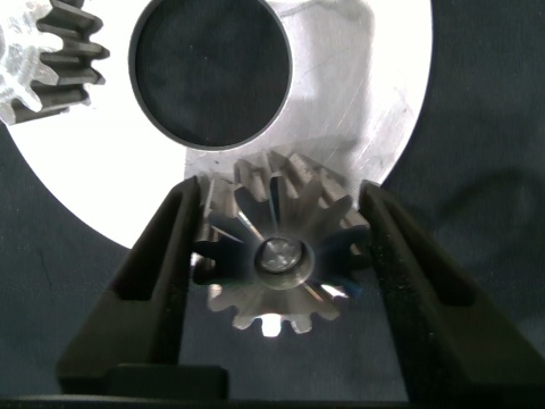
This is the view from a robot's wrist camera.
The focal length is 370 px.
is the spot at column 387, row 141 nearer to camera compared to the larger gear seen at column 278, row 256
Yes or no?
No
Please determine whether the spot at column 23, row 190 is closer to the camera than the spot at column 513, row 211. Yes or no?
Yes
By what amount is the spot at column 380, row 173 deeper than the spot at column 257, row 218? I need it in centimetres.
3.5
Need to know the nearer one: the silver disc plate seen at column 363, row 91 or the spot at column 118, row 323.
spot at column 118, row 323
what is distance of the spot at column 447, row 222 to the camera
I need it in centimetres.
15.0
